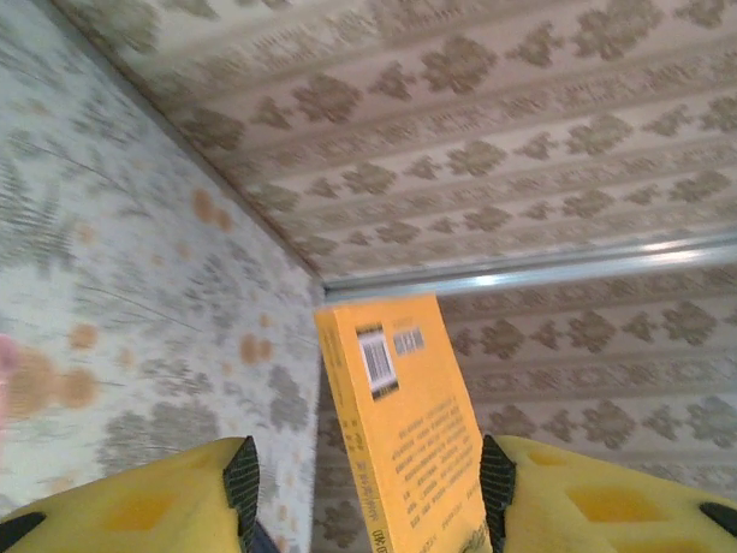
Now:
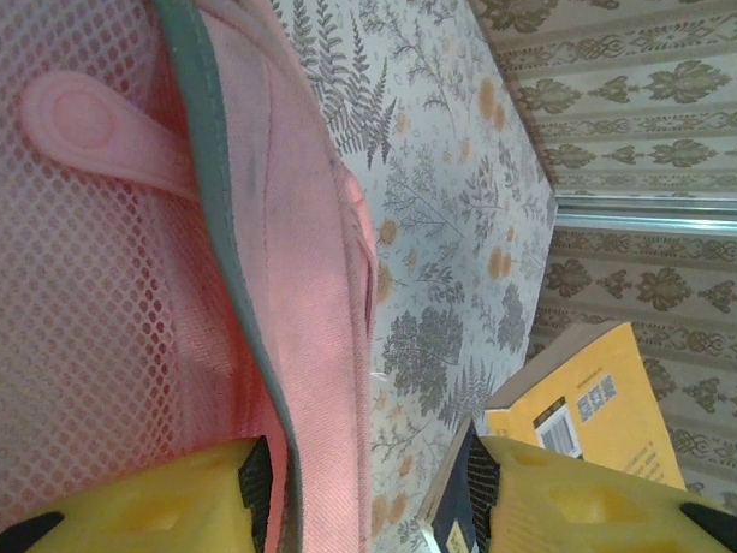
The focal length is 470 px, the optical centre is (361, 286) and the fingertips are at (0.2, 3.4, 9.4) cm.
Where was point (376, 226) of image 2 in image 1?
[65, 332]
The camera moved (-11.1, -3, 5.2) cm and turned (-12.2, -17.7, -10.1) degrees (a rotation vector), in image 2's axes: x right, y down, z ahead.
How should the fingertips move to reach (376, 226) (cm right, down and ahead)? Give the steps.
Match in image 1: (65, 332)
Lens distortion: small
Without the rotation = (65, 332) rotated by (12.2, 17.7, 10.1) degrees = (242, 197)
Disparity in x = 242 − 376 = -134 px
Pixels from centre = 242 − 361 = -119 px
Depth = (focal length × move right − pixels from centre × move ahead) ÷ disparity = (470 × (-11.1) − (-119) × 5.2) ÷ (-134) = (-5217 − (-618.8)) ÷ (-134) = -4598.2 ÷ (-134) = 34.3 cm
Right of the camera = (x − centre x) × depth ÷ focal length = (376 − 361) × 34.3 ÷ 470 = 1.1 cm
Down from the camera = (y − centre y) × depth ÷ focal length = (226 − 286) × 34.3 ÷ 470 = -4.4 cm
Offset = (right, down, depth) − fingertips = (1.1, -4.4, 34.3) − (0.2, 3.4, 9.4) = (0.9, -7.8, 24.9) cm
Between the fingers? no
